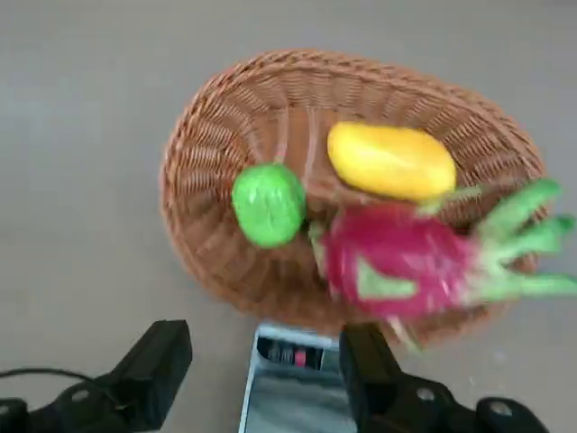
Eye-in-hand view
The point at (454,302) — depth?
26.6 cm
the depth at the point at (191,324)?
39.3 cm
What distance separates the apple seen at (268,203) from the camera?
28.9 cm
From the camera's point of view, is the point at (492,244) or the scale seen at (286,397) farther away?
The scale seen at (286,397)
